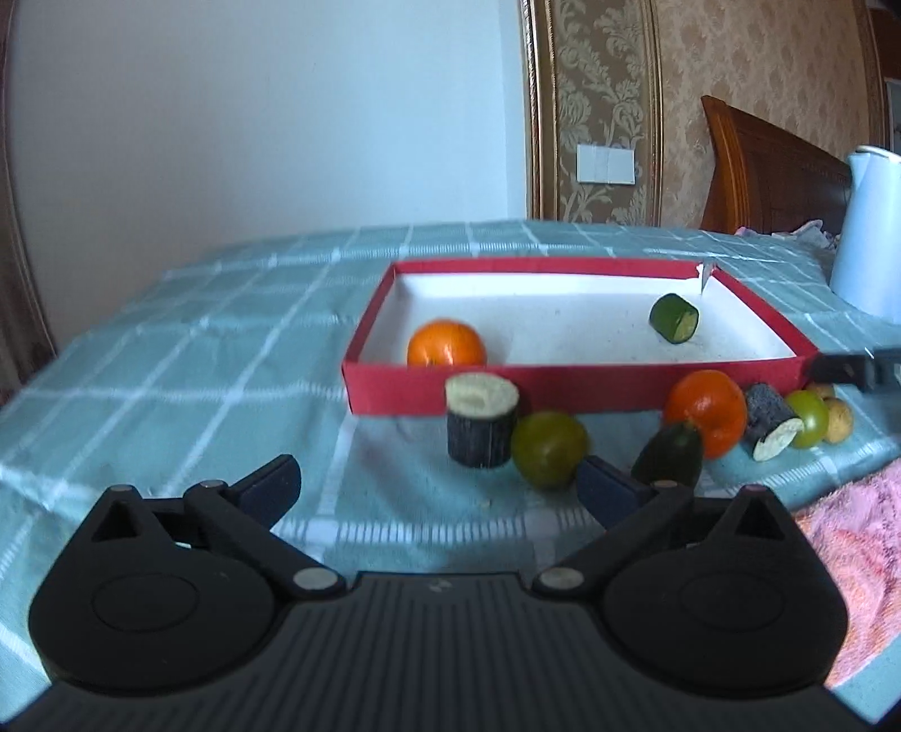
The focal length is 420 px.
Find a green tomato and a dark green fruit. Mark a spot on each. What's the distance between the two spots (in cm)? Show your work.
Green tomato: at (549, 443), depth ≈ 16.3 cm
Dark green fruit: at (674, 453), depth ≈ 14.8 cm
Offset in the image plane ≈ 5.1 cm
Depth offset = 16.3 - 14.8 = 1.5 cm
Total distance = √(offset in the image plane² + depth offset²) = √(5.1² + 1.5²) = 5.3 cm
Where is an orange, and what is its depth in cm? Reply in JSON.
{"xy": [708, 400], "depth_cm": 16.4}
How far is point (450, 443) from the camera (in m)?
0.190
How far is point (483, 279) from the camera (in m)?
0.365
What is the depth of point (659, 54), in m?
0.743
